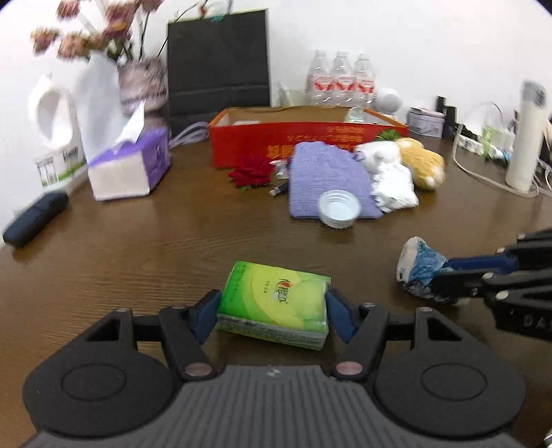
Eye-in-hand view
Please report the distance between the lens and the purple tissue box at pixel (128, 165).
a: 573 millimetres
b: 298 millimetres
Answer:
b: 298 millimetres
How far does the camera sit from the red cardboard box at pixel (307, 138)?
a: 374 millimetres
b: 579 millimetres
c: 897 millimetres
d: 1390 millimetres
Answer:
a: 374 millimetres
I want to know how far the purple cloth pouch at pixel (324, 179) is from the camera.
a: 288 millimetres
b: 144 millimetres
Answer:
a: 288 millimetres
Of the white bottle cap at pixel (340, 209) and the green tissue pack at pixel (276, 300), which sits deeper in the scene?
a: the white bottle cap
b: the green tissue pack
Answer:
a: the white bottle cap
Would you say the black bag at pixel (217, 59) or point (170, 204) is farther from the camera?
a: the black bag at pixel (217, 59)
b: point (170, 204)
Answer:
a: the black bag at pixel (217, 59)
Please determine how far apart the white bottle cap at pixel (340, 209) and the red cardboard box at pixel (307, 138) are.
a: 84 millimetres
b: 177 millimetres
c: 795 millimetres
d: 375 millimetres
Answer:
b: 177 millimetres
How far back from the lens is point (473, 377)?
a: 43 millimetres
b: 76 millimetres
c: 25 millimetres
Answer:
a: 43 millimetres
